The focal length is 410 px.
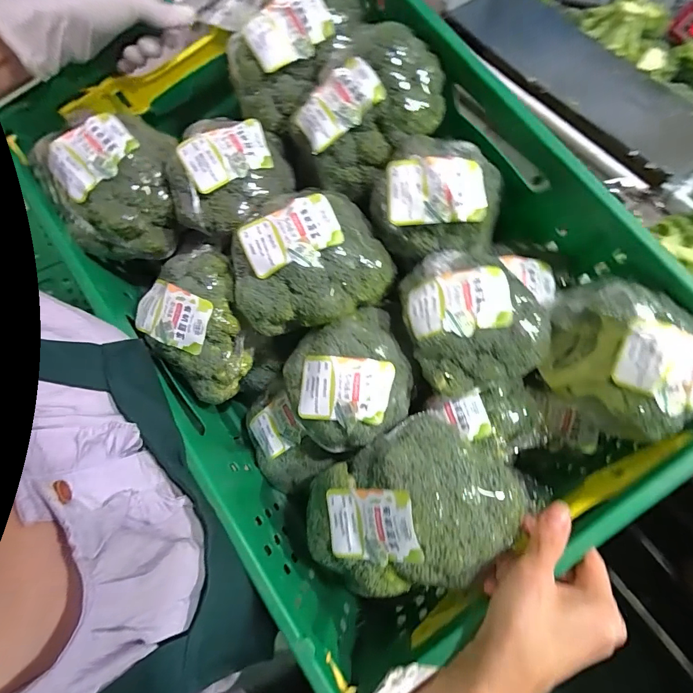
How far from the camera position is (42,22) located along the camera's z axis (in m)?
0.31

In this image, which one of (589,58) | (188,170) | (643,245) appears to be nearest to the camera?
(643,245)

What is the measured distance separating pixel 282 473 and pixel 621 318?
318mm

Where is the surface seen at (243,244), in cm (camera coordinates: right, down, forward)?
(-8.4, -8.3, 33.2)

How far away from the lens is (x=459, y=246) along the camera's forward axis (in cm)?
35.3

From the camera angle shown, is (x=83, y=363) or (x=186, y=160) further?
(x=186, y=160)

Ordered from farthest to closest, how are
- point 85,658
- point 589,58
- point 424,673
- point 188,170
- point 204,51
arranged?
point 589,58
point 204,51
point 188,170
point 424,673
point 85,658

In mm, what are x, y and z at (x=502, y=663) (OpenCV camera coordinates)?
(90, 182, 235)

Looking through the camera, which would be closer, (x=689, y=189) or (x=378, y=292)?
(x=378, y=292)

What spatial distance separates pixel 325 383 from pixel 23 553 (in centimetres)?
19.7

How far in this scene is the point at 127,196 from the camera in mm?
365

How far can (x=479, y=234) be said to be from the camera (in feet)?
1.14

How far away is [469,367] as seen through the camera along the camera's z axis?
318 millimetres

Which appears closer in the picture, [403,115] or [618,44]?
[403,115]

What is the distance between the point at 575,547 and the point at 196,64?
1.865 feet

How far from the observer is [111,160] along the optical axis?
350mm

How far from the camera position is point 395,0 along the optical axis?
38.7 centimetres

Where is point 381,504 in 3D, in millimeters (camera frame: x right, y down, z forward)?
(24, 112, 290)

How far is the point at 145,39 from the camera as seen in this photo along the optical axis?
1.248 ft

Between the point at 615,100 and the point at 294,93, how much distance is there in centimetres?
56.5

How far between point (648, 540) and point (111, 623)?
1.32 m

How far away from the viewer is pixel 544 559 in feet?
0.84

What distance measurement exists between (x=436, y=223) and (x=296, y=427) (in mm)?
221
